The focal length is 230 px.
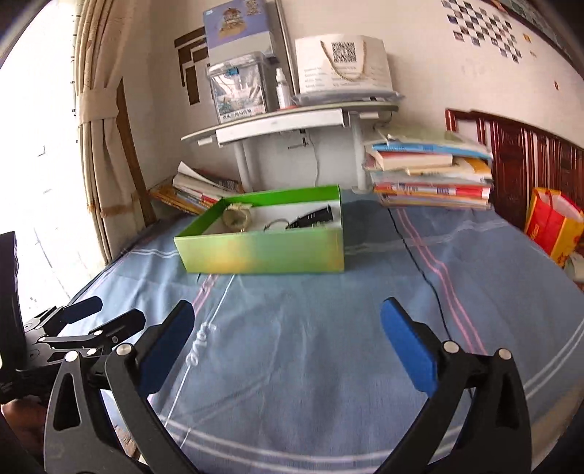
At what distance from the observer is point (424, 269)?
0.916ft

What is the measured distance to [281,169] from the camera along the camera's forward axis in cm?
69.5

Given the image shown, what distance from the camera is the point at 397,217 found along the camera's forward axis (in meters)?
0.424

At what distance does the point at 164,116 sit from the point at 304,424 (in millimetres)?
899

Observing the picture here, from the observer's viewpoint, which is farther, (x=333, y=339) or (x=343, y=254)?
(x=343, y=254)

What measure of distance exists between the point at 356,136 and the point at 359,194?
0.161 meters

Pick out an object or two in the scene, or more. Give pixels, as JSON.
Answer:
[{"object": "black cable", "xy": [416, 263]}]

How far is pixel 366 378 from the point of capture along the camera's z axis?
0.169m

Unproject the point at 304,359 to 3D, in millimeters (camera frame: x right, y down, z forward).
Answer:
(16, 123, 202)

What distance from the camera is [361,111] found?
0.349 m

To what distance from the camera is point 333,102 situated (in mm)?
359

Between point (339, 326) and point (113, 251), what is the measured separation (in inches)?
23.19

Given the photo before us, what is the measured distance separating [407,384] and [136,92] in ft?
3.028

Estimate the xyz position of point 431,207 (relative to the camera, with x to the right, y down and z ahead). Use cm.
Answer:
(32.0, -6.7, 43.0)

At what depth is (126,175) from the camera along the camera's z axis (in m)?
0.481

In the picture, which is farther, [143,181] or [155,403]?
[143,181]

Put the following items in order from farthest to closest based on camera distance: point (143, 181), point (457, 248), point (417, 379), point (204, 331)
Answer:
1. point (143, 181)
2. point (457, 248)
3. point (204, 331)
4. point (417, 379)

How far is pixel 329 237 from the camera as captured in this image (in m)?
0.291
